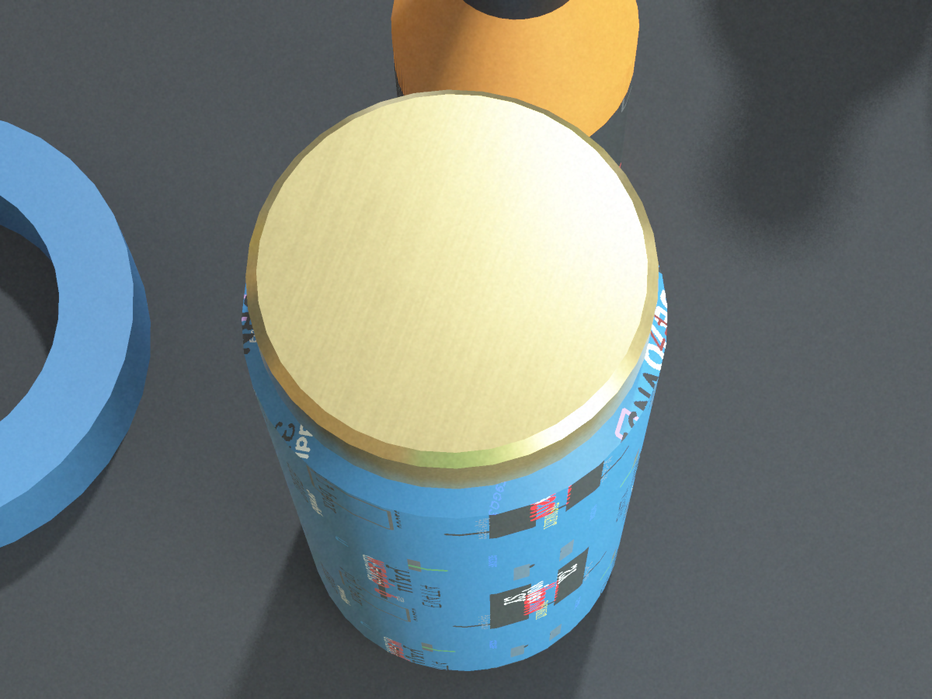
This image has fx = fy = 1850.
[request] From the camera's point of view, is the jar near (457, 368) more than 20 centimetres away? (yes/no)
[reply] yes
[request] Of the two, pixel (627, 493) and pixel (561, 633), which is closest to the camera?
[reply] pixel (627, 493)
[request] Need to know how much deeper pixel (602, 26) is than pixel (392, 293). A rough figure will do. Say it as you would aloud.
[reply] eight centimetres
